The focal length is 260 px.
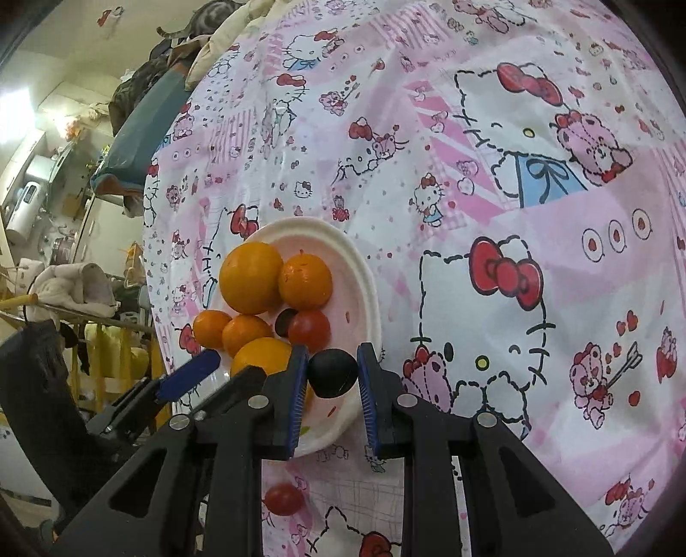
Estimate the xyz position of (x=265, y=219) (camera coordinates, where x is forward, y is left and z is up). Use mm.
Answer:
(261, 69, 69)

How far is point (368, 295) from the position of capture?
0.16 m

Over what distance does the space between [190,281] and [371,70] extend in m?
0.34

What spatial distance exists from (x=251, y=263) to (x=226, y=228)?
12.9 centimetres

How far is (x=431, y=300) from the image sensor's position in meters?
0.14

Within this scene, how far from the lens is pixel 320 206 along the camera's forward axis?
218mm

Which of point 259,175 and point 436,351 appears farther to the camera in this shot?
point 259,175

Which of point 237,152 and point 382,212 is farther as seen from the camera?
point 237,152

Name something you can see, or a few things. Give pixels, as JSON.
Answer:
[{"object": "drying rack", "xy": [77, 317]}]

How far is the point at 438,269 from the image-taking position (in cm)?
14.1

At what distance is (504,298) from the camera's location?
11.4 centimetres

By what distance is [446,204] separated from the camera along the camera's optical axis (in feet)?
0.48

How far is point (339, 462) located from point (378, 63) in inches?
14.03

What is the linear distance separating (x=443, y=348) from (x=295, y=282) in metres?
0.11

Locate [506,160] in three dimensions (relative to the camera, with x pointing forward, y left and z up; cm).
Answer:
(12.7, -11.0, 7.9)

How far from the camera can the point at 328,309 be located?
20.2 cm

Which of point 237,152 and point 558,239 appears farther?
point 237,152

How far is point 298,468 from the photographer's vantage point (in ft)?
0.60
